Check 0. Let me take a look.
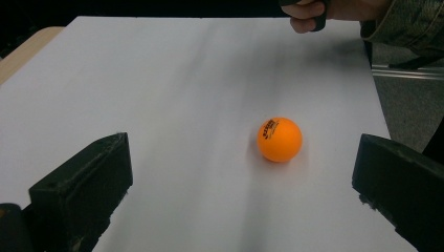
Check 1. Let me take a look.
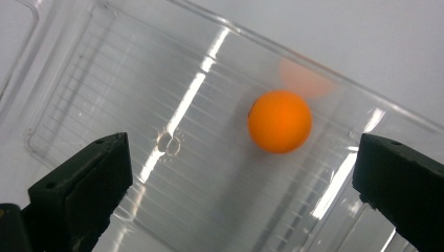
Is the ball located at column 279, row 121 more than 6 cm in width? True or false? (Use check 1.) False
